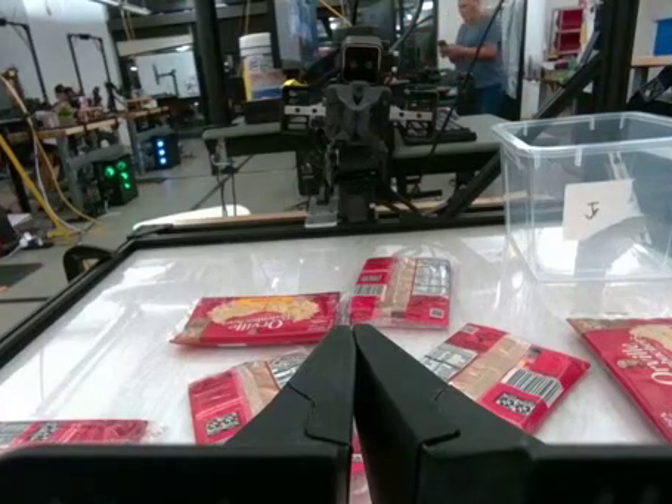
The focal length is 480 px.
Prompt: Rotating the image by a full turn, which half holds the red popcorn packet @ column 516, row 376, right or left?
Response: right

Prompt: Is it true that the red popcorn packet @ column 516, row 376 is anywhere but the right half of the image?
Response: no

